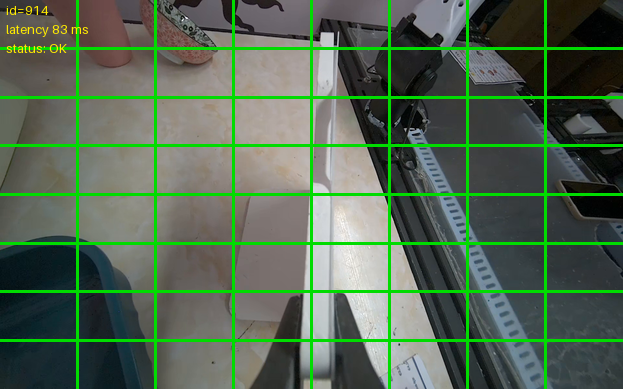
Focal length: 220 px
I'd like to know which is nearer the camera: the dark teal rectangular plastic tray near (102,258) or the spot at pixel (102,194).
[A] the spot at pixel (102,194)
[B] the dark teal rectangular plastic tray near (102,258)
B
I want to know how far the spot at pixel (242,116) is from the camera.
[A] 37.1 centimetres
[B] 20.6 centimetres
A
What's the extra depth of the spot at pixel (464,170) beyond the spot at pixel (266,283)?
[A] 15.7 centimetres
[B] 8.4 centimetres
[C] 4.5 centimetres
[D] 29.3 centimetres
A
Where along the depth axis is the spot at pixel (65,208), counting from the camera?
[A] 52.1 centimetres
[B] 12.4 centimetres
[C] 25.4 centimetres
C
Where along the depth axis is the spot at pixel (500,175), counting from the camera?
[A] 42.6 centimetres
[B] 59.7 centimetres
A
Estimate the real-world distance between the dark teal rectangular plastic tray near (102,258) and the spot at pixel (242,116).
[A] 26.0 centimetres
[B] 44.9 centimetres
A
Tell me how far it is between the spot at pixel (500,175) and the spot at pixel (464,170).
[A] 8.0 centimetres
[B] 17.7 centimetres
A
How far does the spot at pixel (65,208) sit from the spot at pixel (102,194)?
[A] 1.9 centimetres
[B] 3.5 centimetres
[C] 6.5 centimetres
B
